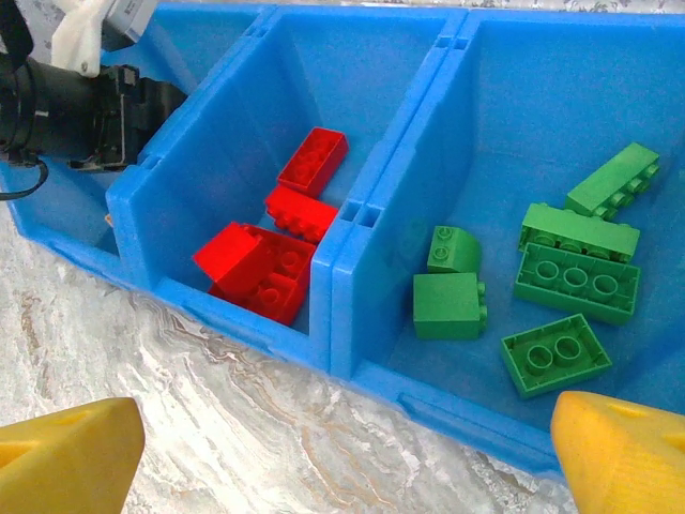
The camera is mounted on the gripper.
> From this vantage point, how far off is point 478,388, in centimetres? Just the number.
25.4
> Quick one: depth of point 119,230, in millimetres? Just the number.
271
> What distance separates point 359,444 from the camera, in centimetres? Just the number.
25.5
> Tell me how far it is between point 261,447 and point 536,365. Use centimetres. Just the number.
17.7
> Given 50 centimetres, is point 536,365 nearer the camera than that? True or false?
true
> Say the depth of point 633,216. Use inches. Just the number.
11.2
